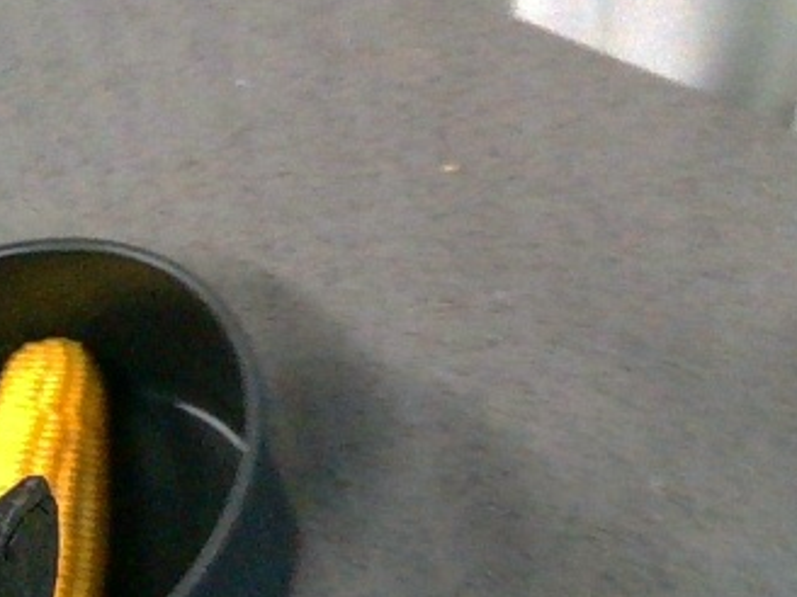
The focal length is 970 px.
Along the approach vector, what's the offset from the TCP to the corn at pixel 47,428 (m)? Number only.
0.190
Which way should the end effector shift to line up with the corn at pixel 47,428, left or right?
left
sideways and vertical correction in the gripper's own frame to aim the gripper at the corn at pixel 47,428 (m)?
left: 0.123 and down: 0.143
